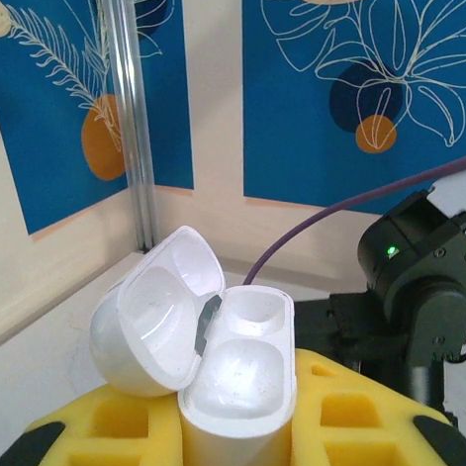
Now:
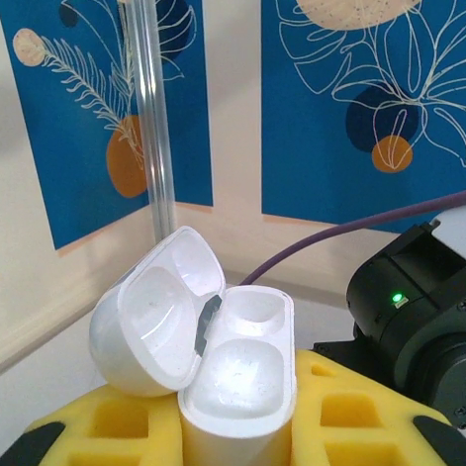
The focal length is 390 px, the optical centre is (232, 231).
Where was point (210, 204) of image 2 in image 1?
[190, 187]
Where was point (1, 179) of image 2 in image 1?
out of view
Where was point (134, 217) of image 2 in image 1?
[111, 200]
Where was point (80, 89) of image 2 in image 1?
[51, 64]
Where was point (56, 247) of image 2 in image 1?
[30, 232]
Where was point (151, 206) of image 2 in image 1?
[130, 189]
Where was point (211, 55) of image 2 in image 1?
[190, 31]
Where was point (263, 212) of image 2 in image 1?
[245, 194]
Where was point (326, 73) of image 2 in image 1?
[310, 50]
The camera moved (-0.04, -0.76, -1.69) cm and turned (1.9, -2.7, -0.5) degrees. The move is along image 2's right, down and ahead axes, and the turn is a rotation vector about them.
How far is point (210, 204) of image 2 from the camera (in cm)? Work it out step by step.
Same point in image 1: (190, 187)
Lens distortion: small
With the camera's turn undone = (190, 187) rotated by (-1.9, 2.7, 0.5) degrees = (209, 200)
Parallax in y = 200 − 204 = -4 px, too small to triangulate
Depth ≈ 82.9 cm
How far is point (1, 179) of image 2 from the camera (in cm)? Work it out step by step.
Same point in image 1: out of view, so can't triangulate
Depth ≈ 55.0 cm
